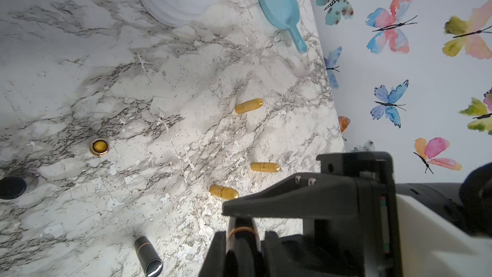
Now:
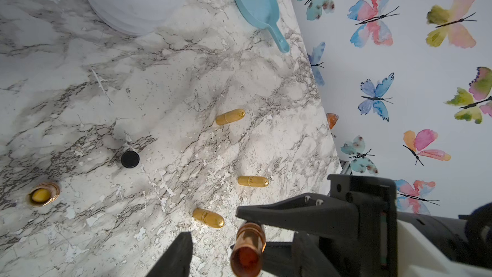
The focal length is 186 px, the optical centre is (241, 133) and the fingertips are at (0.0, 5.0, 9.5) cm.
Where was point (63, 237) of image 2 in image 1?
[106, 189]
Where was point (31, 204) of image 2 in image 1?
[92, 152]
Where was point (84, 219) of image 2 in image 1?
[123, 177]
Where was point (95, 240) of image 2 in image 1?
[130, 196]
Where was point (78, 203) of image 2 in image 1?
[119, 163]
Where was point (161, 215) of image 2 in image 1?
[183, 185]
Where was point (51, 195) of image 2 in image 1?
[107, 147]
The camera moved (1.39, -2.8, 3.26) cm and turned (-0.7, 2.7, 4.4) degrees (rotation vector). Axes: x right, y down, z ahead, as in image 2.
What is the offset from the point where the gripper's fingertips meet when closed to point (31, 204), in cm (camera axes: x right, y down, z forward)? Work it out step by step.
In image 1: (92, 152)
Lens distortion: small
Corrected for the turn = (92, 152) rotated by (0.7, -2.7, -4.4) degrees = (79, 163)
Shift in x = 79 - 31 = 48 px
Pixels from centre = 79 - 241 = -162 px
Depth = (focal length * move right - pixels from centre * move ahead) / shift = (186 * 1.39 - (-162) * 3.26) / 48 = (258.54 - (-528.12)) / 48 = 786.66 / 48 = 16.4 cm
Right of the camera: about -18.6 cm
Down from the camera: about 5.8 cm
From the fingertips = (right, down, depth) - fingertips = (-18.6, 5.8, 16.4) - (0.0, 5.0, 9.5) = (-18.6, 0.8, 6.9) cm
Between the fingers? no
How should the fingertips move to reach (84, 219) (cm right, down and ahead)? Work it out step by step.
In image 1: (123, 177)
Lens distortion: small, but non-square pixels can throw off triangulation
Depth: about 22.2 cm
Right of the camera: about -18.7 cm
Down from the camera: about 9.6 cm
From the fingertips = (right, down, depth) - fingertips = (-18.7, 9.6, 22.2) - (0.0, 5.0, 9.5) = (-18.7, 4.6, 12.7) cm
Between the fingers? no
